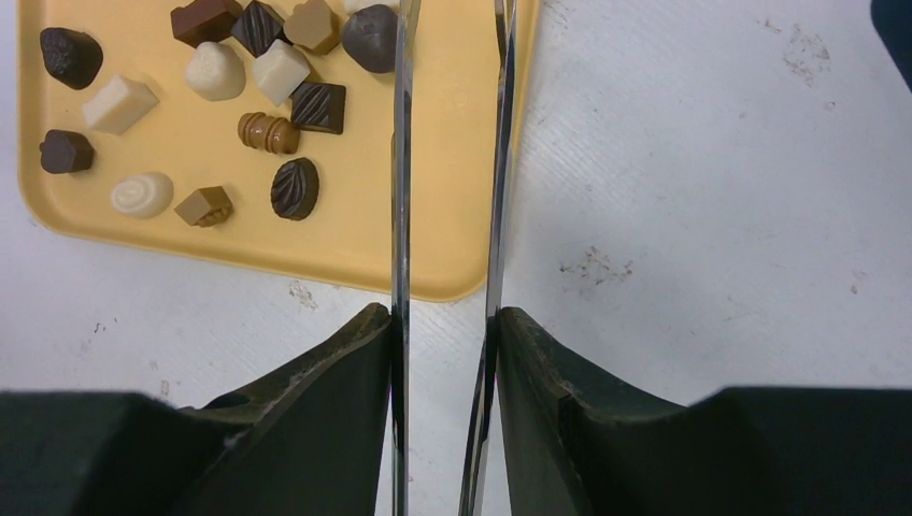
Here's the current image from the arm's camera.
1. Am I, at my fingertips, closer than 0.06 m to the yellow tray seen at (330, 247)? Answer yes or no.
No.
